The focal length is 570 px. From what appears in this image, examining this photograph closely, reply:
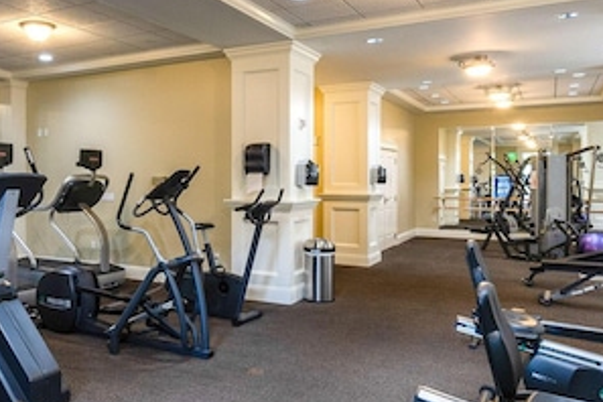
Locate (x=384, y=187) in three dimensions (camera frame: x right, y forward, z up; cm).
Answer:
(142, 1086, 26)

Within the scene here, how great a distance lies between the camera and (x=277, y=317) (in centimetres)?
551

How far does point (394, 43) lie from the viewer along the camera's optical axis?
20.8 feet

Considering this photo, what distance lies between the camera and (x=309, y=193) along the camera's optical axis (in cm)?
669

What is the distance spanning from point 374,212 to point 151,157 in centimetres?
369

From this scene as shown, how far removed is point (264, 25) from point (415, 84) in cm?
433

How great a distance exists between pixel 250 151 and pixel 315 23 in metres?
1.42

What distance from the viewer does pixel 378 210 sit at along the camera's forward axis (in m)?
10.1

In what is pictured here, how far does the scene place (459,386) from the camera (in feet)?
12.8

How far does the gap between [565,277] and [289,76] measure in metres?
5.01

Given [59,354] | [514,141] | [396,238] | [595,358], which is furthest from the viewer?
[514,141]

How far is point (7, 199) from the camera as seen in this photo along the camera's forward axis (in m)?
2.98

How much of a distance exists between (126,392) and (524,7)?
4.40 metres

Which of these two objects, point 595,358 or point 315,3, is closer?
point 595,358

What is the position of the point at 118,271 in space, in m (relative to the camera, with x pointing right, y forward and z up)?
(-2.20, 6.63, -0.84)

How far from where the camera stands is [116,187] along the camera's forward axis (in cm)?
752

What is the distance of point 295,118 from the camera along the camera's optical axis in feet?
20.1

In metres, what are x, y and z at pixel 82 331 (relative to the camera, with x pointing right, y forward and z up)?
(-1.85, 4.62, -1.10)

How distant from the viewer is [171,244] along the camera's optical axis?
7.16 metres

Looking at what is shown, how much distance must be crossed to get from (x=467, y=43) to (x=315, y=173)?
83.4 inches

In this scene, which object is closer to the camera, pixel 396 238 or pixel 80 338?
pixel 80 338

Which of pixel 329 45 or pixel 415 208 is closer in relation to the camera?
pixel 329 45

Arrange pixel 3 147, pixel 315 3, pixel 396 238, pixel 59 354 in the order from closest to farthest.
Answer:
pixel 59 354
pixel 315 3
pixel 3 147
pixel 396 238
